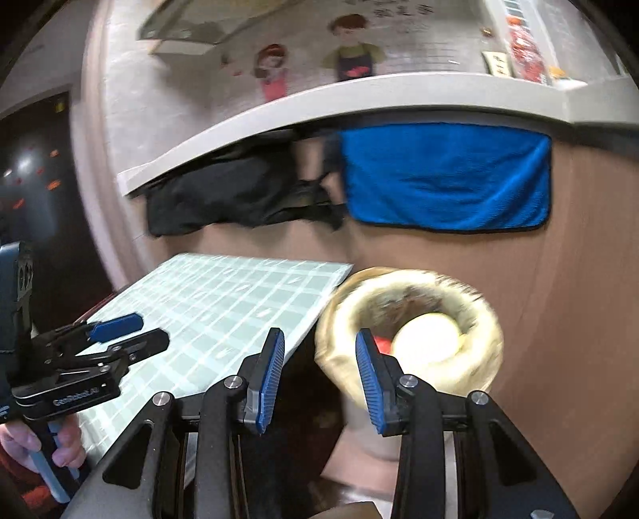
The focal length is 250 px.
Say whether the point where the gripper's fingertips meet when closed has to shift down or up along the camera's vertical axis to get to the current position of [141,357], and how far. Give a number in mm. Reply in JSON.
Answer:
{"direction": "down", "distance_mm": 26}

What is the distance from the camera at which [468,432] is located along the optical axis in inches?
2.15

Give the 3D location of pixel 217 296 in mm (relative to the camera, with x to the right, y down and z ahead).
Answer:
(-202, 52, 460)

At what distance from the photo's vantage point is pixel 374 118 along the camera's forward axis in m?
0.332

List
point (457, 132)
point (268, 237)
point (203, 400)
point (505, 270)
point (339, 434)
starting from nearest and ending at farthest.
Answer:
point (203, 400)
point (457, 132)
point (505, 270)
point (268, 237)
point (339, 434)

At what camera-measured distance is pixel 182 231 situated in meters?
0.657

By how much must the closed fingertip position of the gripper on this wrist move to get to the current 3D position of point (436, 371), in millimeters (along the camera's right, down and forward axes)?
(125, 71, 95)

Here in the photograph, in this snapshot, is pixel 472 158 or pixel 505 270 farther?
pixel 505 270

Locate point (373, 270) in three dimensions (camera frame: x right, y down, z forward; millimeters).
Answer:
(93, 0, 409)

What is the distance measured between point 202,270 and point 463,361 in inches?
23.53

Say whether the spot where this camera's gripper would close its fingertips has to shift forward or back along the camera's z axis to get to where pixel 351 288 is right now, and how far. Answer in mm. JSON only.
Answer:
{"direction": "forward", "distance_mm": 264}

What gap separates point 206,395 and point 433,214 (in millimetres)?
380

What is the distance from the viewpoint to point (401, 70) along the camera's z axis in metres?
0.640

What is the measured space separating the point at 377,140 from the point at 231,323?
372 millimetres

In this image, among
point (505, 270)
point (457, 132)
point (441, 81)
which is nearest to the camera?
point (441, 81)

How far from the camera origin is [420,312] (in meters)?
0.399

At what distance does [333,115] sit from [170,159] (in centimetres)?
48.0

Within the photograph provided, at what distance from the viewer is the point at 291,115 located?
14.07 inches

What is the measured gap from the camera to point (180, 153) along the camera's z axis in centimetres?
51.1

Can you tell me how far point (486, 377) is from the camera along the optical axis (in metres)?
0.231

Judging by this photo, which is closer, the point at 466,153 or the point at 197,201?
the point at 466,153

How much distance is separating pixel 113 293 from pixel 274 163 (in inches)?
90.89

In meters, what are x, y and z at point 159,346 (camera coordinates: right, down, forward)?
(-0.121, 0.058, 0.153)

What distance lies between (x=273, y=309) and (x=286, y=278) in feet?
0.305

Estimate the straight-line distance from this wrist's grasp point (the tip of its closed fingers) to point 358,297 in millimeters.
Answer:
256

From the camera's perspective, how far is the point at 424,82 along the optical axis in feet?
0.804

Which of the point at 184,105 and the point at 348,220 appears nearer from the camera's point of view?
the point at 348,220
